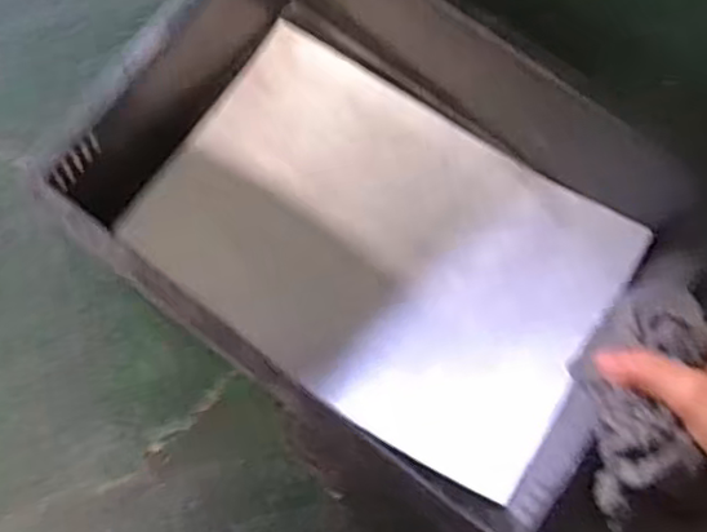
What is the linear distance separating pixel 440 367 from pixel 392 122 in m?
0.173

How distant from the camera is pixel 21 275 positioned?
21.26 inches

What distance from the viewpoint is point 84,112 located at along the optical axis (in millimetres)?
450

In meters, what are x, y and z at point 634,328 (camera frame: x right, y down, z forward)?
(0.146, 0.032, 0.435)

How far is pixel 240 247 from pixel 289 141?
8.2cm

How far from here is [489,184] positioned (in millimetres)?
558

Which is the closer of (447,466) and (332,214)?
(447,466)

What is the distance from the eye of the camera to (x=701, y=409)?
1.288 feet

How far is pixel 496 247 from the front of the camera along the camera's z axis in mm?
546

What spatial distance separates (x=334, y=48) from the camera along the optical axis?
0.575m

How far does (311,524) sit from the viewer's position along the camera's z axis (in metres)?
0.539

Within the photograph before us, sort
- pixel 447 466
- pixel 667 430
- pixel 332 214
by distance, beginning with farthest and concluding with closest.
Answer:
1. pixel 332 214
2. pixel 447 466
3. pixel 667 430

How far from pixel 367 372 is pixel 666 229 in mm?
209

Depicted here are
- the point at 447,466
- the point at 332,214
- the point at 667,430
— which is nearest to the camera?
the point at 667,430

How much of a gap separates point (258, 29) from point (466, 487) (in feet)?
1.116

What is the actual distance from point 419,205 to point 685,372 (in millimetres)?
208

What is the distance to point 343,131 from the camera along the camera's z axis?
560 mm

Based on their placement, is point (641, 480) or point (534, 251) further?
point (534, 251)

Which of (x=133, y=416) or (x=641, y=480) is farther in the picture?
(x=133, y=416)

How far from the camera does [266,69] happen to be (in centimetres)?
56.2

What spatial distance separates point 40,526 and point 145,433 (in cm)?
8.7

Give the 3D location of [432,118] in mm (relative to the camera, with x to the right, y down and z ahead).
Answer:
(56, -105, 568)

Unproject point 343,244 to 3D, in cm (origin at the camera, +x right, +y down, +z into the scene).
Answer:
(-0.7, -1.5, 54.4)
